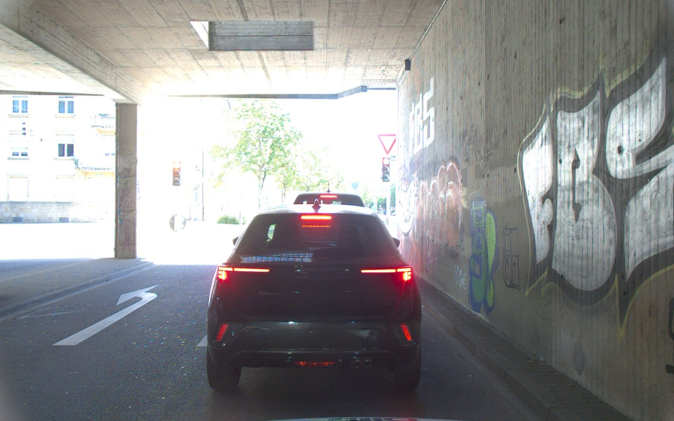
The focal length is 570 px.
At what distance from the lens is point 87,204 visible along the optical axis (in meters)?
46.9

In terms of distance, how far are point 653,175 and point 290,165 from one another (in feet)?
190

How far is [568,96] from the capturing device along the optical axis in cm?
510

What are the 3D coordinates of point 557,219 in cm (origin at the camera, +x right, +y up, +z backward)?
(202, -11, -532)

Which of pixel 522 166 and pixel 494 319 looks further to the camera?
pixel 494 319

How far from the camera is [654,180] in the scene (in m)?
3.80

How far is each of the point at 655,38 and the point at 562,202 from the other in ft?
5.70

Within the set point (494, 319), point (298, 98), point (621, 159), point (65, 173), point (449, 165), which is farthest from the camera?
point (65, 173)

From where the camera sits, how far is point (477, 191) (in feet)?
25.9

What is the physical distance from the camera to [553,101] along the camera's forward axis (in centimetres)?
543

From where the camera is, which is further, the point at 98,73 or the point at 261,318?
the point at 98,73

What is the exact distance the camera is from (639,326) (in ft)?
13.0

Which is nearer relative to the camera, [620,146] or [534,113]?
[620,146]

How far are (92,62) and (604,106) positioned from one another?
11.0m

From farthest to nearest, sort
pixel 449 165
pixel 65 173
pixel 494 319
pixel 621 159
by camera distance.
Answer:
pixel 65 173
pixel 449 165
pixel 494 319
pixel 621 159

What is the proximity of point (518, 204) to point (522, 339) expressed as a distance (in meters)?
1.41

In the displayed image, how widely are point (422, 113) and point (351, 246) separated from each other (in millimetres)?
8167

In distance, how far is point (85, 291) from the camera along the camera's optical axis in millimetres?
10039

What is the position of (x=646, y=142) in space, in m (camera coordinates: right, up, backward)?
(2.08, 0.42, -3.89)

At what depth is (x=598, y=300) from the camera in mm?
4545

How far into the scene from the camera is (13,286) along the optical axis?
32.2 feet

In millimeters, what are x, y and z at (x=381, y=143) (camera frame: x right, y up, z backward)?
(1345, 2093, -19539)

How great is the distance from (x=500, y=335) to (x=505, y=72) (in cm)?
296
